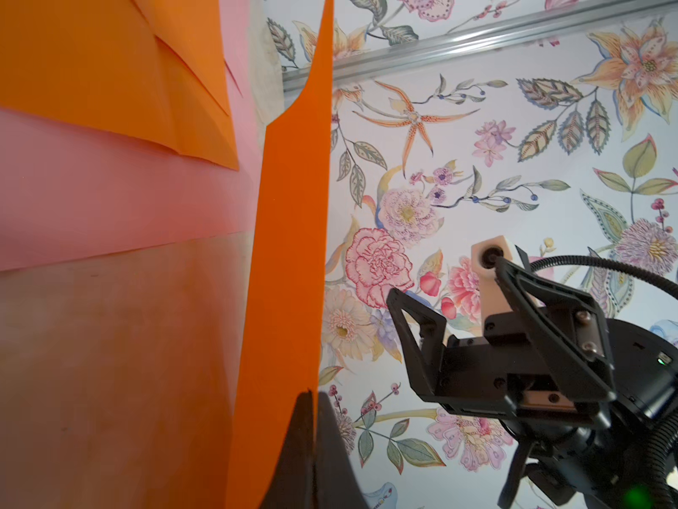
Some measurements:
Question: Report the depth value at the spot at pixel (343, 105).
Answer: about 0.649 metres

Question: Report the depth value at the spot at pixel (430, 472).
Answer: about 0.535 metres

Question: Report the depth value at the spot at pixel (35, 277).
Answer: about 0.089 metres

